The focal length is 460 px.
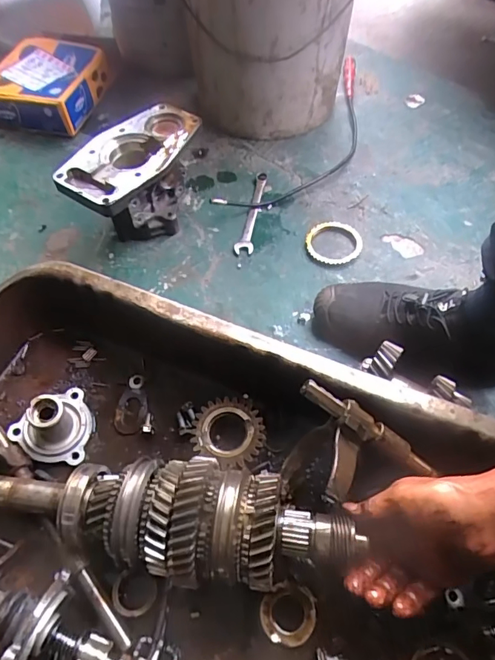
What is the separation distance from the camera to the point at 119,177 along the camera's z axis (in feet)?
1.809

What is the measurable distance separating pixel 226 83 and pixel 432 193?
0.364m

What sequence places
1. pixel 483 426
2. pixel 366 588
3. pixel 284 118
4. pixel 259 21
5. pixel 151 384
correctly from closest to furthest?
pixel 366 588 → pixel 483 426 → pixel 151 384 → pixel 259 21 → pixel 284 118

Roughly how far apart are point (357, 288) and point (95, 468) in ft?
1.173

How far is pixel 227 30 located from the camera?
598mm

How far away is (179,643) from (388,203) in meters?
0.612

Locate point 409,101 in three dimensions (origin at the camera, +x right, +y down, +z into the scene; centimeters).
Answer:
(29.3, -41.3, 82.4)

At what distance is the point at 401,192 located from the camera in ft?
2.296

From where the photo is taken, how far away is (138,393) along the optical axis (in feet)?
1.697

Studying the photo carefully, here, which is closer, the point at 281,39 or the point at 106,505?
the point at 106,505

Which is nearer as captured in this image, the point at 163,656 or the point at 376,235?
the point at 163,656

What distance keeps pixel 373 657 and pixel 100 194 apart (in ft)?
1.799

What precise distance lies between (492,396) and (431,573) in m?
0.235

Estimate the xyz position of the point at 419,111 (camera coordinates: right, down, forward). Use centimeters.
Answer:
(30.5, -38.8, 81.0)

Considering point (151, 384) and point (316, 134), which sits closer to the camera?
point (151, 384)

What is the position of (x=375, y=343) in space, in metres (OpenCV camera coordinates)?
(0.149, 0.015, 0.530)

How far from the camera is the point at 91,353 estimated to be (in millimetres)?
541

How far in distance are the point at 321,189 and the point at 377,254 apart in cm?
15.0

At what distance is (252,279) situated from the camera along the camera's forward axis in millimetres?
624

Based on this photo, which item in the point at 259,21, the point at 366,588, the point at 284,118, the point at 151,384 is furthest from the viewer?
the point at 284,118

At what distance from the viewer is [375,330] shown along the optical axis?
1.720ft

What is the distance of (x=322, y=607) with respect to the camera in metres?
0.415

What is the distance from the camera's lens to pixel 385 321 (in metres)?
0.520
